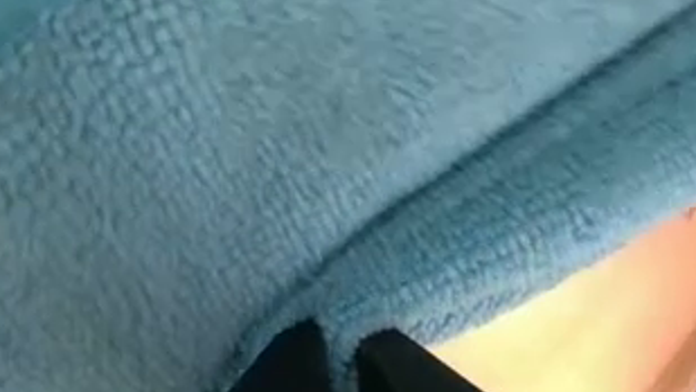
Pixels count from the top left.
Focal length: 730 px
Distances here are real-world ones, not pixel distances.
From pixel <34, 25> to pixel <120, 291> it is 4 cm.
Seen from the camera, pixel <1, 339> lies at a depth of 9 cm.
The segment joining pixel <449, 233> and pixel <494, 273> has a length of 1 cm.
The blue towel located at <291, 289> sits 11 cm from the camera.
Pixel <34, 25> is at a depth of 8 cm.
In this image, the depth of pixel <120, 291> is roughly 10 cm.
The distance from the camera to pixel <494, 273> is 11 cm.
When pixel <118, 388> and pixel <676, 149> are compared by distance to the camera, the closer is pixel <118, 388>.
